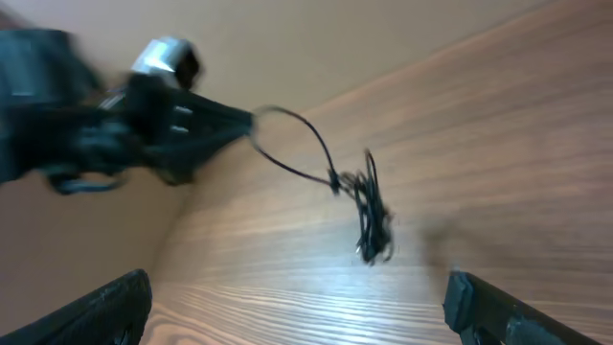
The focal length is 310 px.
depth offset pixel <586, 89> relative to pixel <135, 133> = 0.136 m
distance between pixel <342, 319> and pixel <586, 89> = 0.443 m
camera depth of pixel <270, 41> = 0.732 m
point-to-point distance pixel <92, 79>–pixel <270, 41> = 0.507 m
pixel <92, 79> depth from viewpoint = 0.291 m
